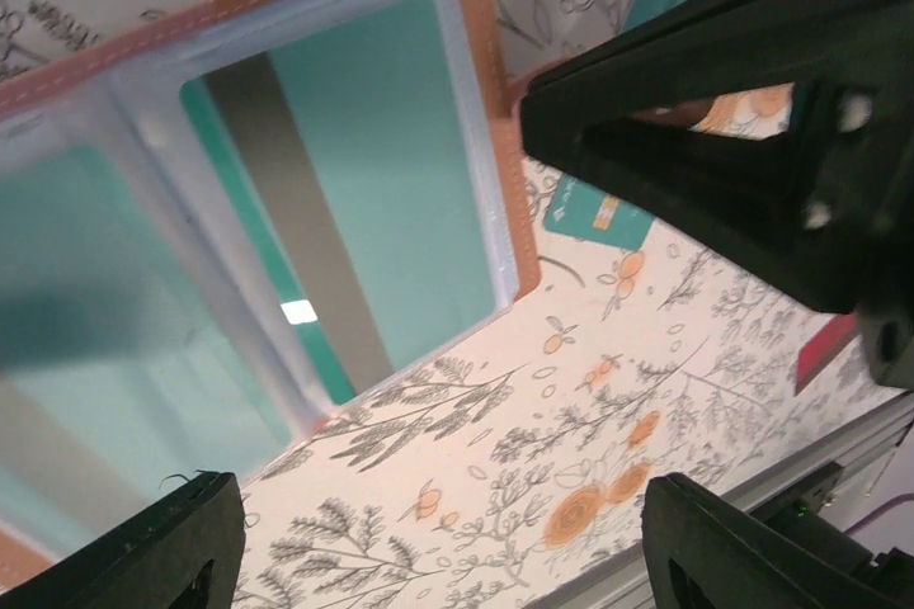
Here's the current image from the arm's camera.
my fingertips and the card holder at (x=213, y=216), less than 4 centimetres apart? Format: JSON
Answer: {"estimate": false}
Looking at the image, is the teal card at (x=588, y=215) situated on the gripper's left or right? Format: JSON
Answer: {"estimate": "right"}
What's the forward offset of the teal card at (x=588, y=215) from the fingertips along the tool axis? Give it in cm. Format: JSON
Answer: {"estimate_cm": 10.5}
